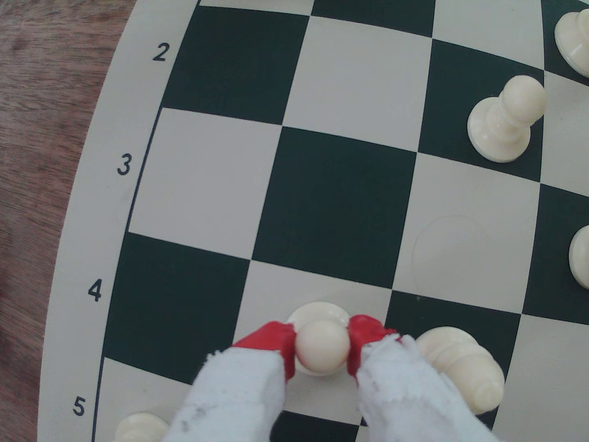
Input: Point x=5, y=104 — depth? Round it. Tell me briefly.
Output: Approximately 15 cm.
Input: Tell me the distance from the camera to point x=482, y=186. Round it. Tell me briefly.
Output: Approximately 13 cm.
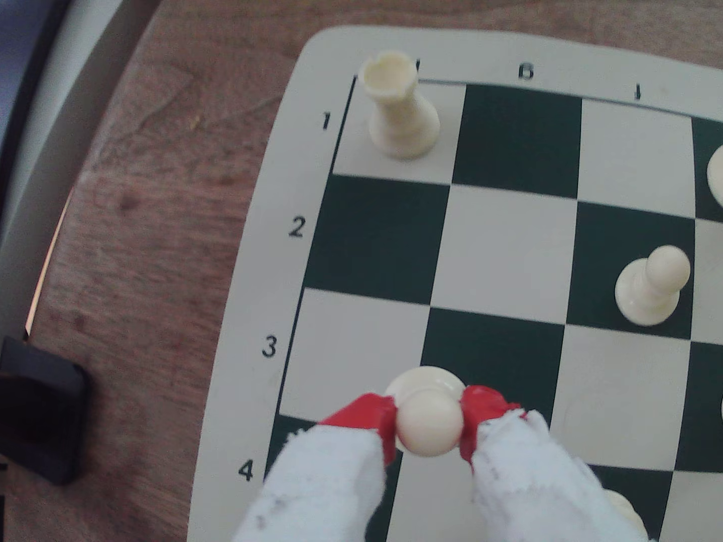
Input: Point x=657, y=361 — depth? Round it. Tell me briefly.
Output: Approximately 15 cm.
Input: Tell me the distance from the camera to point x=427, y=252. Round it. Tell me briefly.
Output: Approximately 17 cm.
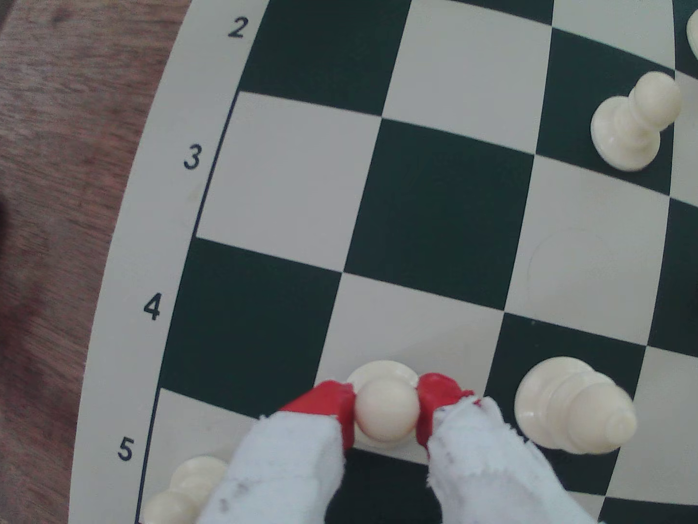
Input: Point x=214, y=274 — depth? Round it. Tell me briefly.
Output: Approximately 14 cm.
Input: Tell me the distance from the camera to point x=138, y=156. Round it. Tell me briefly.
Output: Approximately 14 cm.
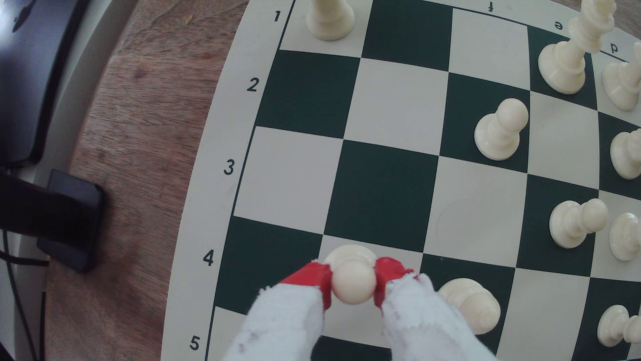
Input: Point x=121, y=167 — depth? Round it. Tell me briefly.
Output: Approximately 17 cm.
Input: Tell me the distance from the camera to point x=392, y=194. Round it. Tell me briefly.
Output: Approximately 15 cm.
